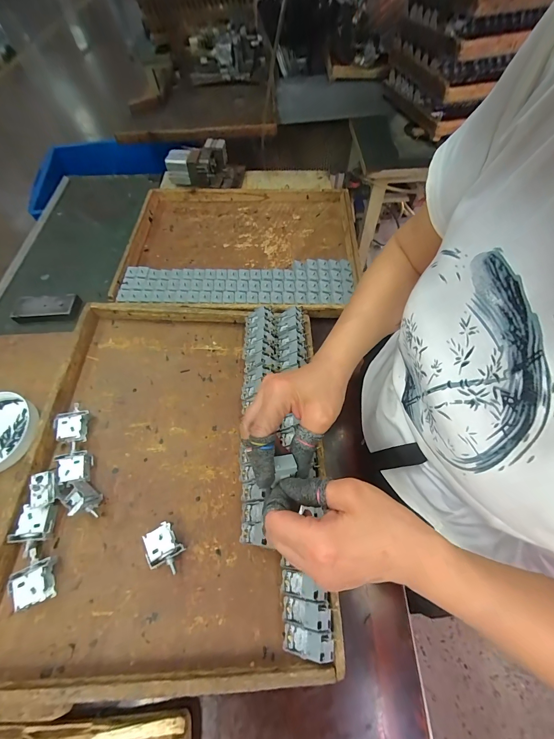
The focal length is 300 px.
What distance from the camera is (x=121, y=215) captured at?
2.636ft

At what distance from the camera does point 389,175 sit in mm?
823

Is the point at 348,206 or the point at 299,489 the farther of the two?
the point at 348,206

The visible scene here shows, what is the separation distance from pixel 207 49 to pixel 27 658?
1650mm

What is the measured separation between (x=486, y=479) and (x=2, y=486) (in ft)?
1.864

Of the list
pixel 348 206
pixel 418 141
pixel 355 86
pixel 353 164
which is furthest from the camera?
pixel 353 164

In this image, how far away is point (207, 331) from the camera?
554 millimetres

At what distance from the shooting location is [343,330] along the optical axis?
0.341 metres

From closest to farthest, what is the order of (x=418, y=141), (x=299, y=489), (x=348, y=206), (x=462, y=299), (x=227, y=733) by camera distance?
(x=462, y=299) < (x=299, y=489) < (x=227, y=733) < (x=348, y=206) < (x=418, y=141)

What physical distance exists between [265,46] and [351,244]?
3.896 feet

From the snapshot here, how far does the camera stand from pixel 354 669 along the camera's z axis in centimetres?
34.6

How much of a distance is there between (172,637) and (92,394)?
0.337 metres

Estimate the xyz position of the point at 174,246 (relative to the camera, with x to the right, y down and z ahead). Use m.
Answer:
(-0.240, -0.290, 0.711)

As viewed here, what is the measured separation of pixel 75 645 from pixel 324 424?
361 millimetres

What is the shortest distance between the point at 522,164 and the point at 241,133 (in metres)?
0.940

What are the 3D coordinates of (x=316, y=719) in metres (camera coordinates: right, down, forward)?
(0.043, 0.380, 0.329)

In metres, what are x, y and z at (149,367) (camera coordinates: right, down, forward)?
(-0.213, -0.004, 0.504)

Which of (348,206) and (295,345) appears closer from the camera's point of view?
(295,345)

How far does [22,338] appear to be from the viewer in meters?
0.534

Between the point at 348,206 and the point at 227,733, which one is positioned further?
the point at 348,206

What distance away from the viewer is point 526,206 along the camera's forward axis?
0.617 ft

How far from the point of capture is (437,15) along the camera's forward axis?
703mm

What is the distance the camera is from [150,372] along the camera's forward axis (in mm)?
500
